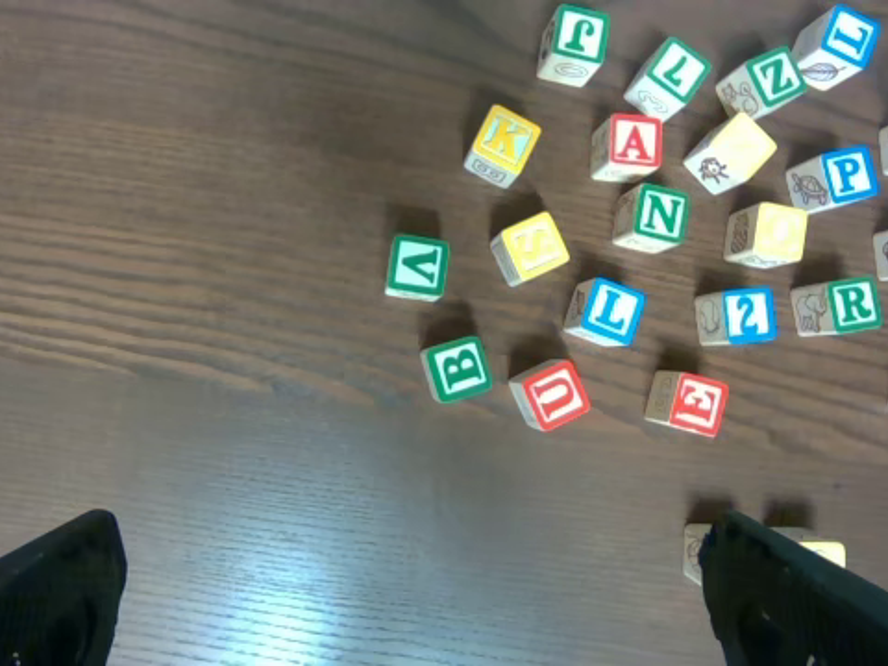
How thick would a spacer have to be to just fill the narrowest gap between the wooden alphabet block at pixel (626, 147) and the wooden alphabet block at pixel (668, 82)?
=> 0.016 meters.
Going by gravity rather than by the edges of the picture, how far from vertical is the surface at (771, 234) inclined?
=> 89 degrees.
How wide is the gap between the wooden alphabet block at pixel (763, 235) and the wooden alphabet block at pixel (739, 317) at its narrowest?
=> 0.016 meters.
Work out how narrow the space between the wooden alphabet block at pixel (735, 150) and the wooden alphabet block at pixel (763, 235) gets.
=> 0.013 meters.
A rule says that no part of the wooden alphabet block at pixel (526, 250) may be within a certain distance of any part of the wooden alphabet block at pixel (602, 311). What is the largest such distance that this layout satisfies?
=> 0.017 meters.
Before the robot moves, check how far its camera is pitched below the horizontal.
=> 82 degrees.
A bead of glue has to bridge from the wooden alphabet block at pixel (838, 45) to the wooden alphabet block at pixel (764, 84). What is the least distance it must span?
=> 0.017 meters.
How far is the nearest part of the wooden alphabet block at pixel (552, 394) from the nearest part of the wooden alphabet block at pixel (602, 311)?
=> 0.018 meters.
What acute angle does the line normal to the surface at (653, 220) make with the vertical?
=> 1 degree.
